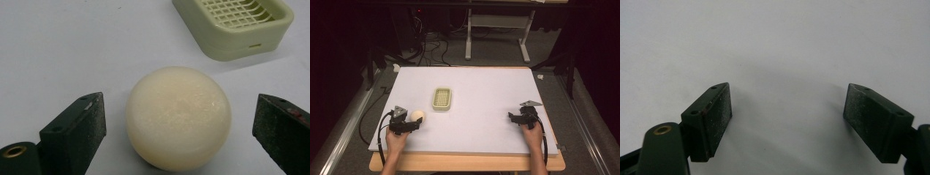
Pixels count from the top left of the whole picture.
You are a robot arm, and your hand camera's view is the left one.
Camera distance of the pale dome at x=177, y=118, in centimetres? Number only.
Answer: 10.9
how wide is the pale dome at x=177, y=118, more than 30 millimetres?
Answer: Yes
